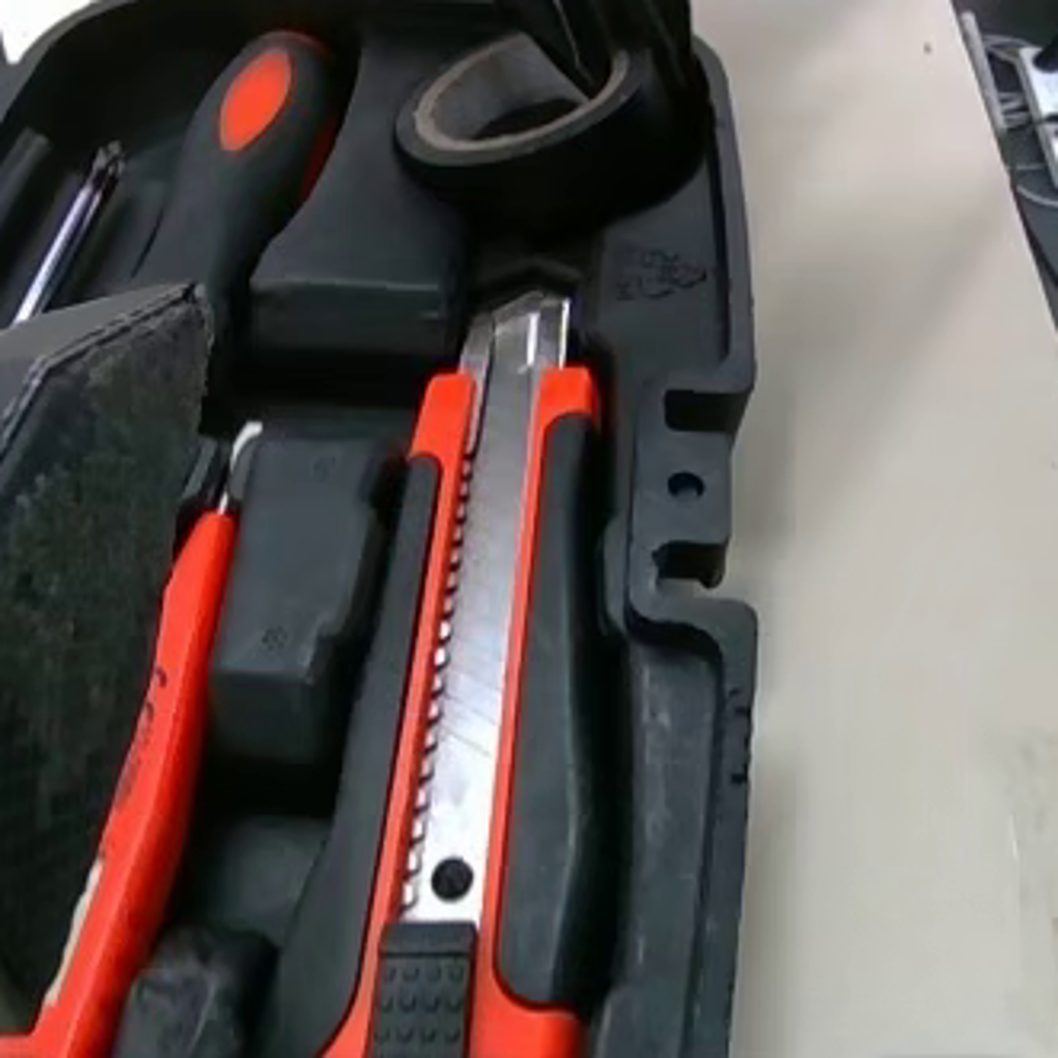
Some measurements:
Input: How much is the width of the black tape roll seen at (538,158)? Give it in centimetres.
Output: The physical width of the black tape roll seen at (538,158) comes out to 4.3 cm.
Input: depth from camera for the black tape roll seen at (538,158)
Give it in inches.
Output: The depth of the black tape roll seen at (538,158) is 8.6 in.
